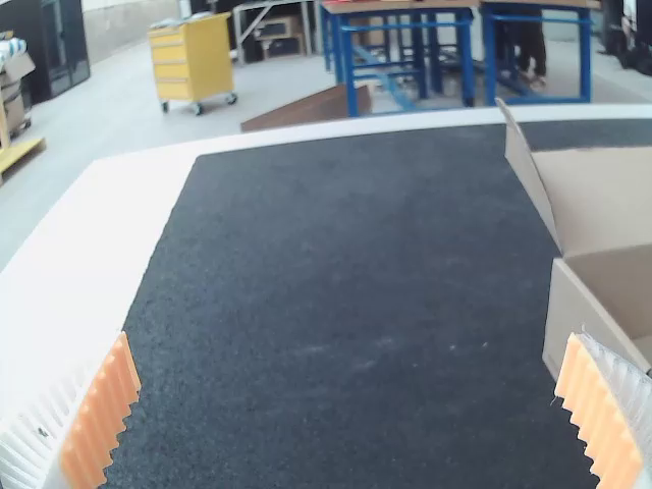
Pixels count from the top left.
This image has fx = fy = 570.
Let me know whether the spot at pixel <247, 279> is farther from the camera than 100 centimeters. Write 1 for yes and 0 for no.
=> 0
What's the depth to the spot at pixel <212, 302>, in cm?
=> ~52 centimeters
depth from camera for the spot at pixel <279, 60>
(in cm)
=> ~734 centimeters
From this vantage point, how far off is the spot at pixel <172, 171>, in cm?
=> ~89 centimeters
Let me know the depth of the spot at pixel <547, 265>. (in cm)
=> ~52 centimeters
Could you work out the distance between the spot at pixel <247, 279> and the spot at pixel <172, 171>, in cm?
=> ~42 centimeters
